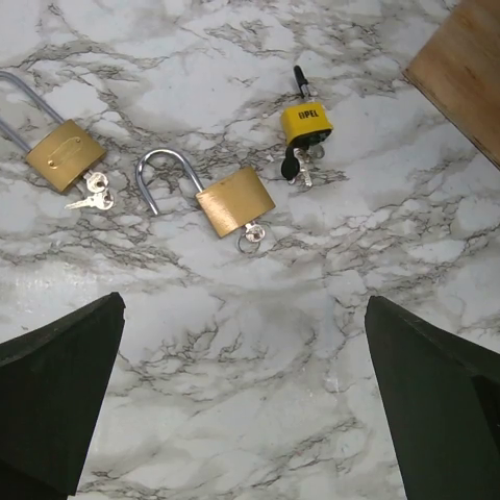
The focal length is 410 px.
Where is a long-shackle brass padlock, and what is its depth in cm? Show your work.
Pixel: (67, 153)
Endpoints: (17, 144), (50, 107)
Size in pixels = sqrt((50 - 17)**2 + (144 - 107)**2) = 50 px
Actual size ~ 4.5 cm
Depth = focal length * actual size / size in pixels = 410 * 4.5 / 50 = 36.9 cm
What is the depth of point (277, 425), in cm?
41.1
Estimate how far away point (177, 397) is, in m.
0.39
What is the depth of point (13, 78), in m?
0.38
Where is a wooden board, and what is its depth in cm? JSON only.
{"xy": [495, 65], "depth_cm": 50.1}
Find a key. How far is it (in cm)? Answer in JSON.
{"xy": [99, 200], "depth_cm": 39.0}
